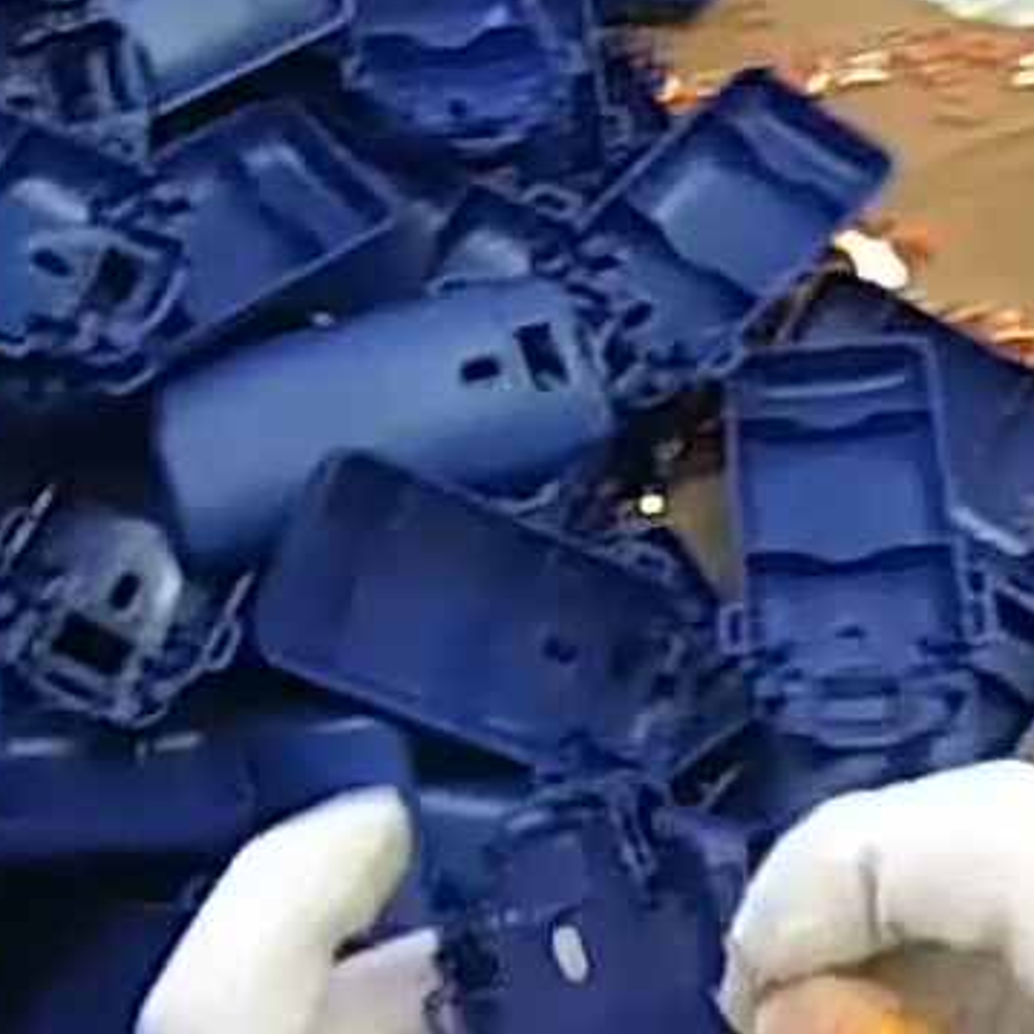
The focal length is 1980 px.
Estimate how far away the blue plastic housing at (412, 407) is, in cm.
41.8
